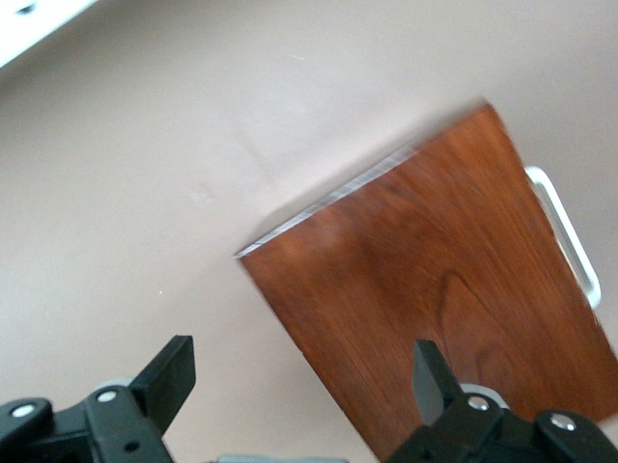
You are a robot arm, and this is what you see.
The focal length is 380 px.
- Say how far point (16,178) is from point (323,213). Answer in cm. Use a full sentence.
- The distance separating point (16,178) and point (323,213) is roughly 48.1 cm.
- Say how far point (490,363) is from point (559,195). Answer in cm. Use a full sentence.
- The distance separating point (490,363) and point (559,195) is roughly 31.2 cm.
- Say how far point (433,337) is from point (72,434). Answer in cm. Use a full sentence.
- The distance separating point (433,337) and point (72,434) is roughly 30.9 cm.
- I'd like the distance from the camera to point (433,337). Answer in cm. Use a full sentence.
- Relative to the camera, point (433,337) sits at a depth of 35.2 cm.
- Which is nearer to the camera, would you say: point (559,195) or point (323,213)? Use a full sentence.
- Between point (559,195) and point (323,213), the one more in the foreground is point (323,213).
